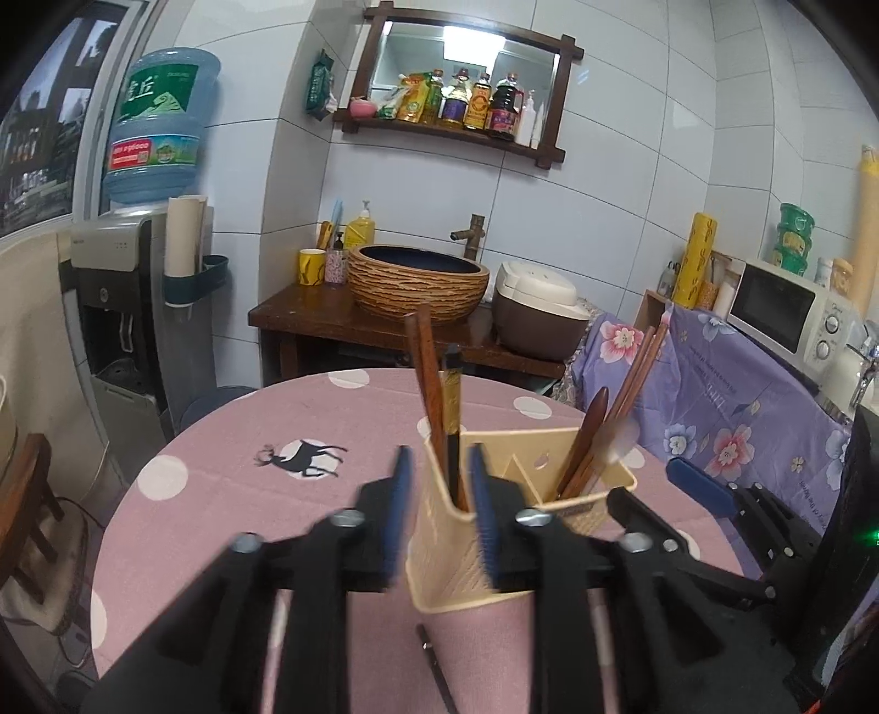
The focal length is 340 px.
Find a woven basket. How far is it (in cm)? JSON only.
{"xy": [391, 291], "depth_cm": 74.6}
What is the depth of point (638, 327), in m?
1.194
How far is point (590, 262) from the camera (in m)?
1.119
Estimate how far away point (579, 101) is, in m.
0.835
